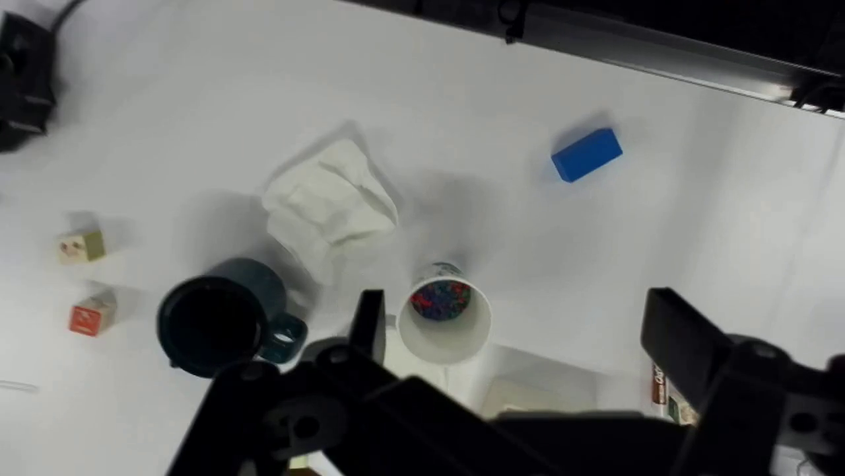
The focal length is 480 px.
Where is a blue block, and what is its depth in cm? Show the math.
Position in the image: (597, 149)
Endpoints: (558, 170), (616, 138)
Size in pixels = sqrt((616 - 558)^2 + (170 - 138)^2) = 66 px
Real size: about 6.6 cm
Distance from the camera = focal length * real size / size in pixels = 480 * 6.6 / 66 = 48.0 cm
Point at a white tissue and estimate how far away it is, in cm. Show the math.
Position in the image: (327, 202)
Endpoints: (284, 247), (370, 172)
Size in pixels = sqrt((370 - 284)^2 + (247 - 172)^2) = 114 px
Real size: about 12.7 cm
Distance from the camera = focal length * real size / size in pixels = 480 * 12.7 / 114 = 53.5 cm
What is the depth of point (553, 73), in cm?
50.7
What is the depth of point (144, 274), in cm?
55.4
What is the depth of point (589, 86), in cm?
51.0
